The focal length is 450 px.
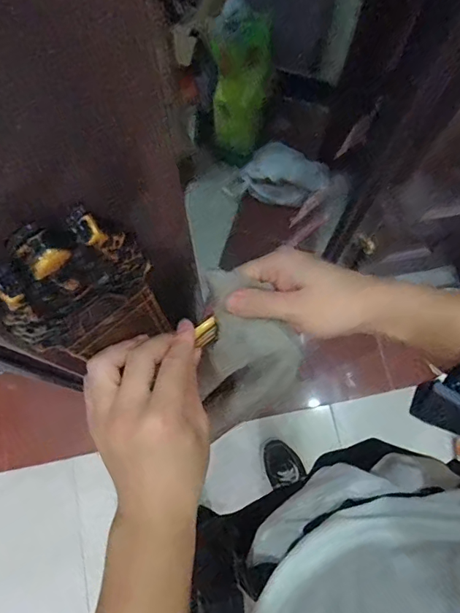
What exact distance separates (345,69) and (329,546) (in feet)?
4.67

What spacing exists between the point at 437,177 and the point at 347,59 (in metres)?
0.50

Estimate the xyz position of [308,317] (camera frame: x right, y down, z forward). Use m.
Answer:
(0.061, 0.009, 0.351)

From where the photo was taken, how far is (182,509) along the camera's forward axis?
12.07 inches

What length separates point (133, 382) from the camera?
12.12 inches

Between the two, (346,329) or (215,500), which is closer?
(346,329)

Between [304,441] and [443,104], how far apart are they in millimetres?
950

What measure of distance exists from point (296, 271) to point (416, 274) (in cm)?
124.0

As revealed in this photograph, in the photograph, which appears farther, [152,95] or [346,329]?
[152,95]

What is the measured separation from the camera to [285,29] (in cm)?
138.1

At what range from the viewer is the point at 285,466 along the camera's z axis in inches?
49.04

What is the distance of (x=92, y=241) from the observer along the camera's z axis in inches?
7.85

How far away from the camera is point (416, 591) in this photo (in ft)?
0.97

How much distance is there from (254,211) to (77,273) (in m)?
1.39

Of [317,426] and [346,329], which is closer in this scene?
[346,329]

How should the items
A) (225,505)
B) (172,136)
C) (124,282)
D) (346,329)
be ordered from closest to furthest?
1. (124,282)
2. (346,329)
3. (225,505)
4. (172,136)

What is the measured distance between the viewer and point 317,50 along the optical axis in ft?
4.61

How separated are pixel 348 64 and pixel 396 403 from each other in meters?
1.03

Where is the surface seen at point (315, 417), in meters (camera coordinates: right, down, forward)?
(0.258, 0.337, 1.363)

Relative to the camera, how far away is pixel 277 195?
151.4cm

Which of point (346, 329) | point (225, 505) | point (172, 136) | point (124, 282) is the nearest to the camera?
point (124, 282)

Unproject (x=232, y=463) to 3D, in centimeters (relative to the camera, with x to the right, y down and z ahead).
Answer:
(0.8, 46.5, 132.9)

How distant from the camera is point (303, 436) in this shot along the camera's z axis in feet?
4.42
